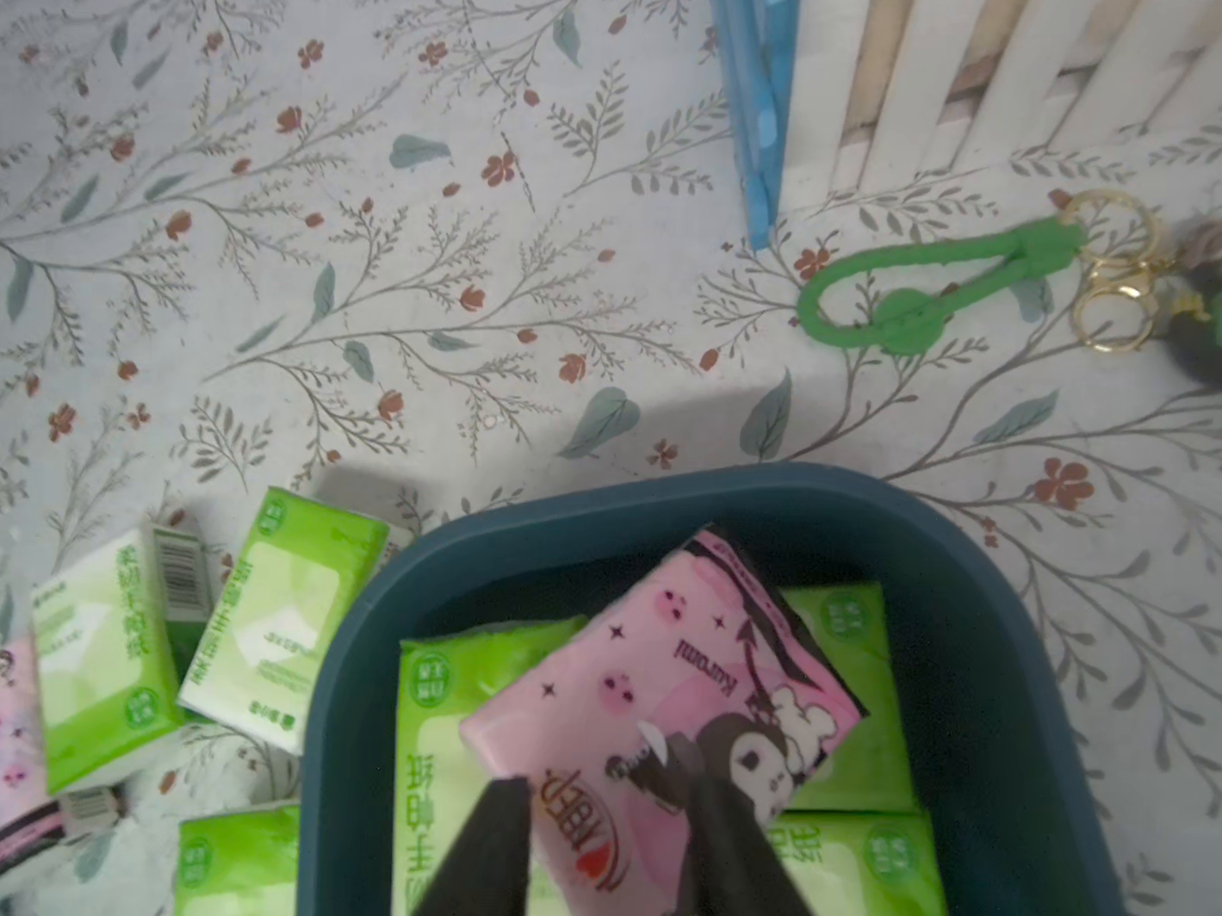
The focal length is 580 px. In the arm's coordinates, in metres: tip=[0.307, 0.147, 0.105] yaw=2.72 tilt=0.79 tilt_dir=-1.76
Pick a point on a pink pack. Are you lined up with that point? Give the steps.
Pink pack: pixel (698, 677)
Going straight down, the gripper lands at: (623, 803)
Error right in the picture ≈ 0.013 m
Error up in the picture ≈ 0.020 m
Picture right, in the arm's axes = (cos(yaw), sin(yaw)) = (cos(2.72), sin(2.72)) = (-0.912, 0.409)
Picture up, in the arm's axes = (-sin(yaw), cos(yaw)) = (-0.409, -0.912)
Move = error right * picture right + error up * picture up = 0.013 * (-0.912, 0.409) + 0.020 * (-0.409, -0.912) = (-0.020, -0.013) m
Target = tip + move = (0.307, 0.147) + (-0.020, -0.013) = (0.287, 0.134) m
Length of the move = sqrt((-0.020)^2 + (-0.013)^2) = 0.024 m
Lined up (within 0.02 m)? 0.024 >= 0.02, so no
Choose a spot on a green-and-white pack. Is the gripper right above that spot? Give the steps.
Green-and-white pack: pixel (314, 551)
Going straight down, the gripper lands at: (623, 803)
Error right in the picture ≈ -0.118 m
Error up in the picture ≈ 0.057 m
Picture right, in the arm's axes = (cos(yaw), sin(yaw)) = (cos(2.72), sin(2.72)) = (-0.912, 0.409)
Picture up, in the arm's axes = (-sin(yaw), cos(yaw)) = (-0.409, -0.912)
Move = error right * picture right + error up * picture up = -0.118 * (-0.912, 0.409) + 0.057 * (-0.409, -0.912) = (0.084, -0.100) m
Target = tip + move = (0.307, 0.147) + (0.084, -0.100) = (0.391, 0.047) m
Length of the move = sqrt(0.084^2 + (-0.100)^2) = 0.131 m
Lined up (within 0.02 m)? 0.131 >= 0.02, so no
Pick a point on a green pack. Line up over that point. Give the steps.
Green pack: pixel (239, 852)
Going straight down, the gripper lands at: (623, 803)
Error right in the picture ≈ -0.128 m
Error up in the picture ≈ -0.028 m
Picture right, in the arm's axes = (cos(yaw), sin(yaw)) = (cos(2.72), sin(2.72)) = (-0.912, 0.409)
Picture up, in the arm's axes = (-sin(yaw), cos(yaw)) = (-0.409, -0.912)
Move = error right * picture right + error up * picture up = -0.128 * (-0.912, 0.409) + (-0.028) * (-0.409, -0.912) = (0.128, -0.027) m
Target = tip + move = (0.307, 0.147) + (0.128, -0.027) = (0.435, 0.120) m
Length of the move = sqrt(0.128^2 + (-0.027)^2) = 0.131 m
Lined up already (within 0.02 m)? 0.131 >= 0.02, so no
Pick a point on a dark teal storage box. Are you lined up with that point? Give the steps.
Dark teal storage box: pixel (549, 558)
Going straight down, the gripper lands at: (623, 803)
Error right in the picture ≈ -0.030 m
Error up in the picture ≈ 0.050 m
Picture right, in the arm's axes = (cos(yaw), sin(yaw)) = (cos(2.72), sin(2.72)) = (-0.912, 0.409)
Picture up, in the arm's axes = (-sin(yaw), cos(yaw)) = (-0.409, -0.912)
Move = error right * picture right + error up * picture up = -0.030 * (-0.912, 0.409) + 0.050 * (-0.409, -0.912) = (0.007, -0.058) m
Target = tip + move = (0.307, 0.147) + (0.007, -0.058) = (0.314, 0.089) m
Length of the move = sqrt(0.007^2 + (-0.058)^2) = 0.058 m
Lined up (within 0.02 m)? 0.058 >= 0.02, so no
